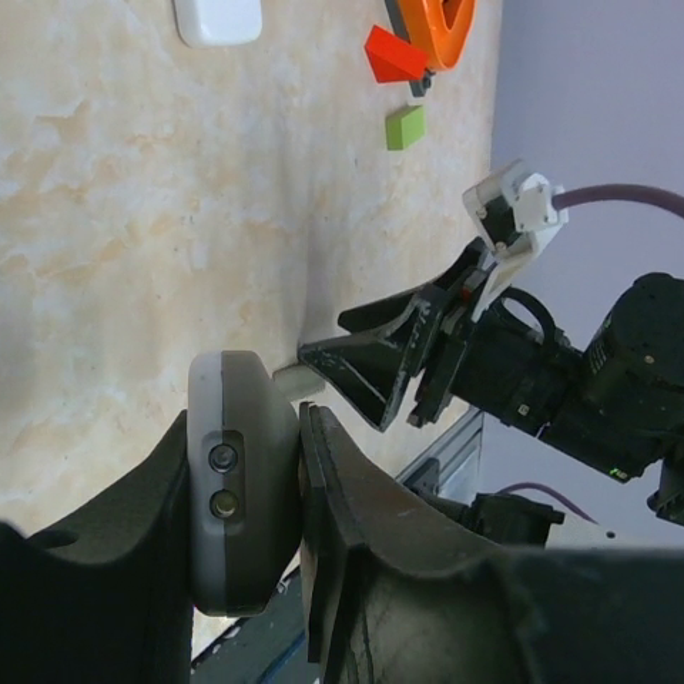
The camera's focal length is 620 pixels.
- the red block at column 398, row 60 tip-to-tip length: 1.9 in
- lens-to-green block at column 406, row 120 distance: 19.6 in
